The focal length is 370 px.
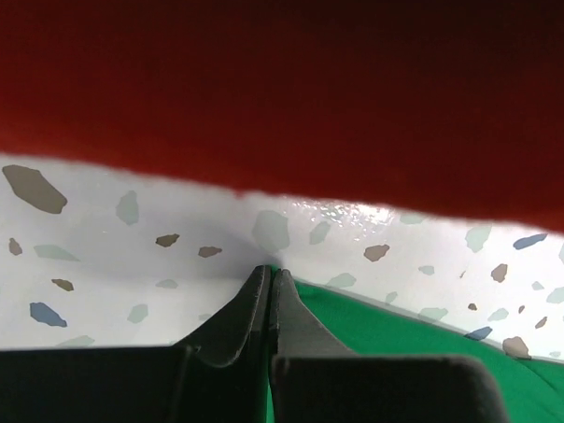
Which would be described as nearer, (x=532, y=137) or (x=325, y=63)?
(x=325, y=63)

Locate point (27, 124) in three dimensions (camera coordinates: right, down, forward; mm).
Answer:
(-80, -27, 116)

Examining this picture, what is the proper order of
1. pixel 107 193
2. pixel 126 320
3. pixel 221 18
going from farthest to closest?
pixel 126 320, pixel 107 193, pixel 221 18

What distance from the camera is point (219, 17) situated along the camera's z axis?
0.108 metres

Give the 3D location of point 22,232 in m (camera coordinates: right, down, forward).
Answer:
(-0.092, 0.007, 0.131)

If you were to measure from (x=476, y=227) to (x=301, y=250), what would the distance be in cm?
7.8

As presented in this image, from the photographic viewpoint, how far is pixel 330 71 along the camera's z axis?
11.9cm

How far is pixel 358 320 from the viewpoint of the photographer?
0.547ft

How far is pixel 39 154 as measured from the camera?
120 millimetres

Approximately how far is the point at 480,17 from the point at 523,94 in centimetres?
3.4

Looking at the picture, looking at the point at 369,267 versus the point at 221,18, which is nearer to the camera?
the point at 221,18

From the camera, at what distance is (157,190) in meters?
0.131

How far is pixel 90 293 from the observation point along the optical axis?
14.6 centimetres

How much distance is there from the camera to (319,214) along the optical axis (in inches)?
5.63

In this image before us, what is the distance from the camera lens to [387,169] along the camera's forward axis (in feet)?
0.452

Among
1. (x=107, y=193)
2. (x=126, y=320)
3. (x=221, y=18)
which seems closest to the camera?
(x=221, y=18)

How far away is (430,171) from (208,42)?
0.304ft

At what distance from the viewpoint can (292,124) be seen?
0.126m

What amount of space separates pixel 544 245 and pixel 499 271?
0.94 inches

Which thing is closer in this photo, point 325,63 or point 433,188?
point 325,63

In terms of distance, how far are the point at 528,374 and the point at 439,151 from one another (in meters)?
0.157

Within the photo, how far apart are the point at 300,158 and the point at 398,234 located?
0.055m

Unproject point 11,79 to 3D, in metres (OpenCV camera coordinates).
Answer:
(-0.080, -0.039, 0.109)
